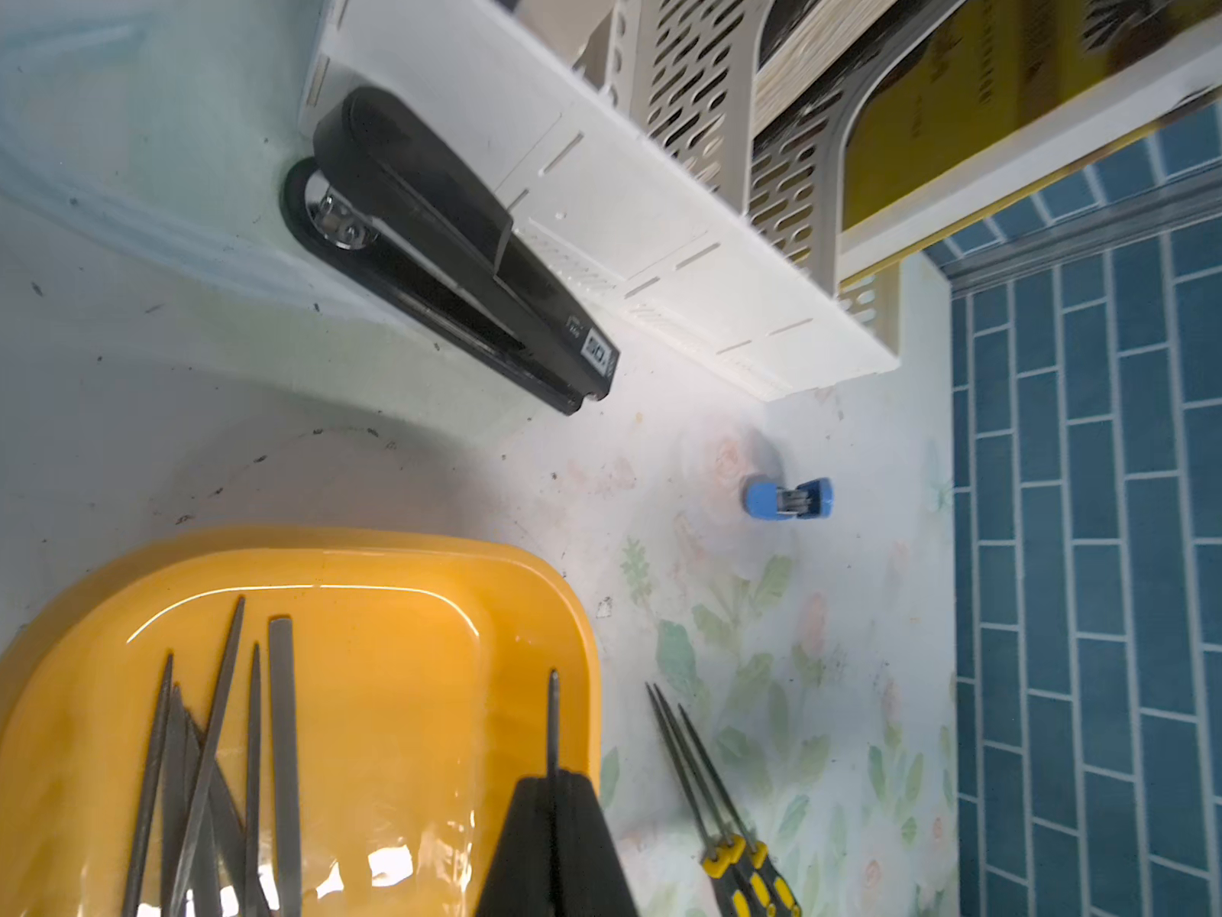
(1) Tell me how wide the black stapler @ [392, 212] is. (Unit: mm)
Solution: about 59 millimetres
